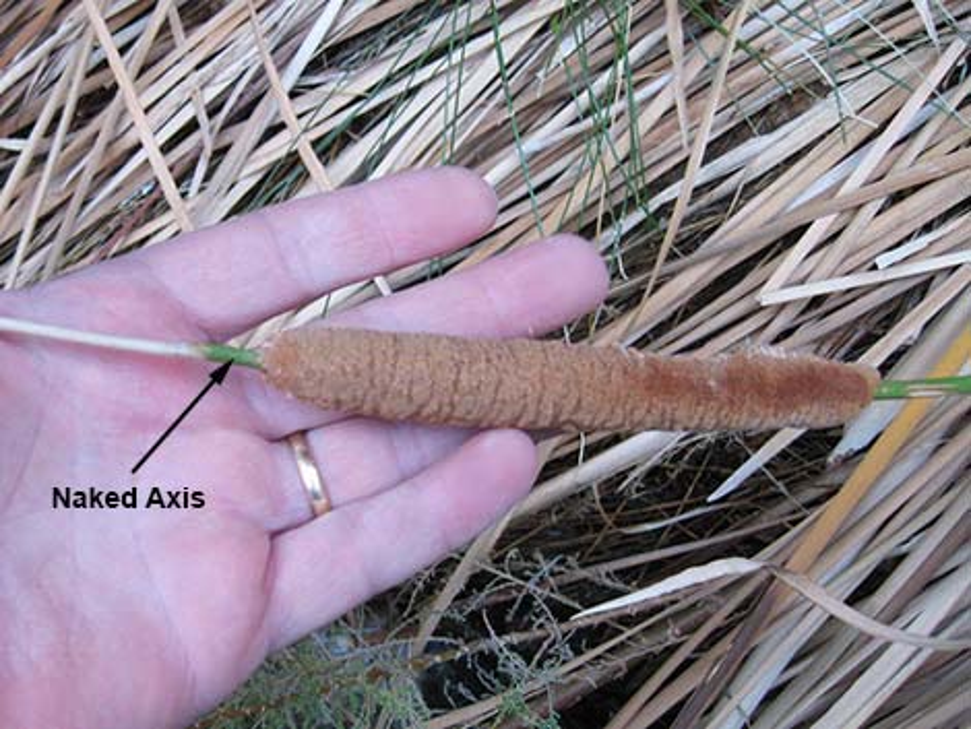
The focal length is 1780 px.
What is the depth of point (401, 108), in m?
0.485
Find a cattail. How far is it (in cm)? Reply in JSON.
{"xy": [560, 383], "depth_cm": 40.1}
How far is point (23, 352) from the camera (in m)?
0.402
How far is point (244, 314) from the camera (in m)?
0.439
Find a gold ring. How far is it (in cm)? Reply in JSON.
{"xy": [310, 476], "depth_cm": 43.1}
